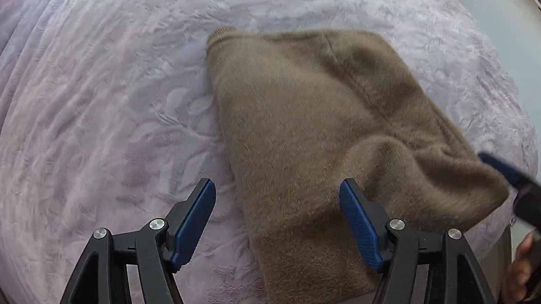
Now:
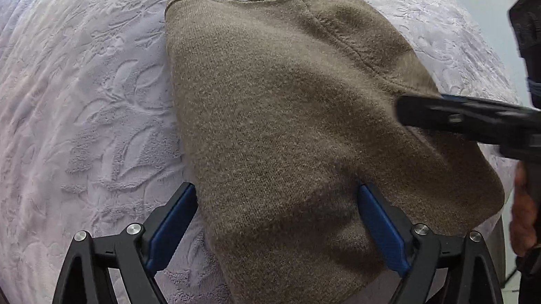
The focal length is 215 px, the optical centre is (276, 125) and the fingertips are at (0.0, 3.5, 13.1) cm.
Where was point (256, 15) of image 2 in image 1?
[285, 53]
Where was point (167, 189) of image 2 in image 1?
[221, 202]
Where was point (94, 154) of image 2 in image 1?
[150, 169]
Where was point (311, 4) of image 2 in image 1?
[332, 42]
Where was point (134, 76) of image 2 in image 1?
[186, 102]
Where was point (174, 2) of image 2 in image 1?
[213, 45]
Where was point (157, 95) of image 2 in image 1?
[210, 123]
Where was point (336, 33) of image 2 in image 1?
[352, 73]
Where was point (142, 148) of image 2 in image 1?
[199, 168]
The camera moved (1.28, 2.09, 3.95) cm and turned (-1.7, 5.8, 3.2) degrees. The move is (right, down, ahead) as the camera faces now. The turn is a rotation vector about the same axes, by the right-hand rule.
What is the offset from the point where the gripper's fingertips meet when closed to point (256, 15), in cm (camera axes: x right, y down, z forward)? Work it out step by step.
Match in image 1: (285, 53)
Lens distortion: too large to triangulate
Estimated depth ~ 18.4 cm
Right of the camera ~ -1.9 cm
Down from the camera ~ -10.4 cm
From the fingertips = (right, down, depth) - fingertips = (-1.9, -10.4, 18.4) - (0.0, 3.5, 13.1) = (-1.9, -13.9, 5.3) cm
Between the fingers? no
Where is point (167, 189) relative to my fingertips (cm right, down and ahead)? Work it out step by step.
Match in image 1: (221, 202)
Lens distortion: too large to triangulate
Estimated depth ~ 12.5 cm
Right of the camera ~ -7.2 cm
Down from the camera ~ 4.2 cm
From the fingertips = (right, down, depth) - fingertips = (-7.2, 4.2, 12.5) - (0.0, 3.5, 13.1) = (-7.2, 0.7, -0.6) cm
Between the fingers? no
